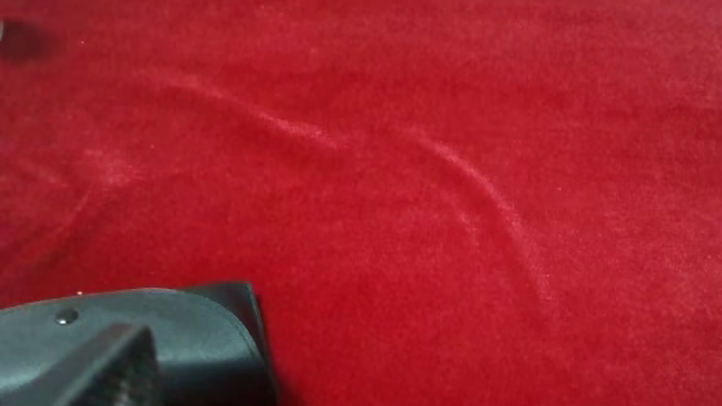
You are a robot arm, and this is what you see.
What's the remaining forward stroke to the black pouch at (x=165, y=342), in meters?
Roughly 0.211 m.

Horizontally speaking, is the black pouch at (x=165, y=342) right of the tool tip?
No.

